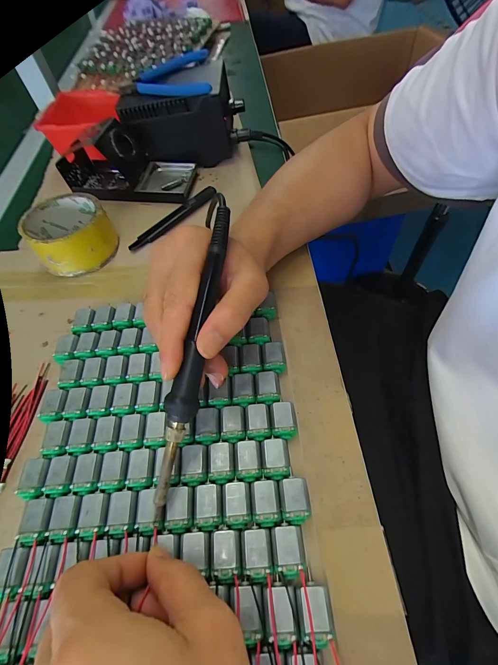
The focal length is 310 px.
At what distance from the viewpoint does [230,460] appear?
221 millimetres

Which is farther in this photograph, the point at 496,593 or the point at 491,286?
the point at 496,593

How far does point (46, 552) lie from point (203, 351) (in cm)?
16.5

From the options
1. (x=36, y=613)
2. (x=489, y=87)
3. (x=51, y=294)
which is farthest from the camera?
(x=51, y=294)

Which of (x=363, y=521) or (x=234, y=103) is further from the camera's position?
(x=234, y=103)

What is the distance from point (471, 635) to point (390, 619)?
0.198 metres

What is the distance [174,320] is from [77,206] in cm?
26.8

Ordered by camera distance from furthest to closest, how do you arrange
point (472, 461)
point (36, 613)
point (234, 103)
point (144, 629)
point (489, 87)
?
point (234, 103)
point (472, 461)
point (489, 87)
point (36, 613)
point (144, 629)

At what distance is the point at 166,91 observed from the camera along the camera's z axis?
0.384 meters

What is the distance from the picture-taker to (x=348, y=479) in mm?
222

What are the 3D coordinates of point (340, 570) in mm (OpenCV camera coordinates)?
(58, 150, 195)

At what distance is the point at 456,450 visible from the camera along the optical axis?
0.928ft

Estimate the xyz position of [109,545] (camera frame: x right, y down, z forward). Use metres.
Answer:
(-0.089, 0.136, 0.197)

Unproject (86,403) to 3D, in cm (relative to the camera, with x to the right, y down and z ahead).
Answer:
(-13.1, 5.8, 25.0)

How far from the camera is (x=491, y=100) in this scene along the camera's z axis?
0.216 meters

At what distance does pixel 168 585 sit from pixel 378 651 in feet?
0.423

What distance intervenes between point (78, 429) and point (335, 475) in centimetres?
19.6

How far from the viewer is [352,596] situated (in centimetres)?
18.8

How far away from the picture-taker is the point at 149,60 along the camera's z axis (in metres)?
0.576

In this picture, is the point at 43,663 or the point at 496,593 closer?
the point at 43,663

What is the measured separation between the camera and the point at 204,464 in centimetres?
22.1

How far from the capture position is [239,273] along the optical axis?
218mm
